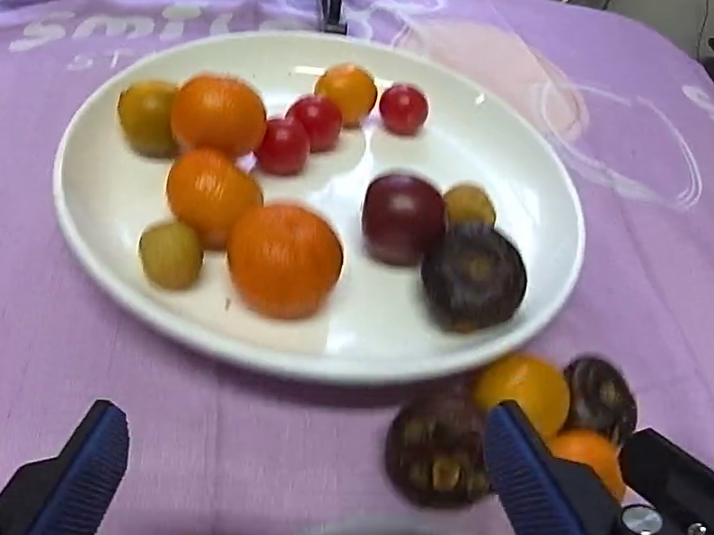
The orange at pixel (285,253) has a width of 4.3 centimetres.
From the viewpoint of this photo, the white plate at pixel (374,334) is 22.1 centimetres away.
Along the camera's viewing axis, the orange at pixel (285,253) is 20.0 centimetres out.
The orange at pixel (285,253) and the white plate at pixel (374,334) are 5.2 centimetres apart.
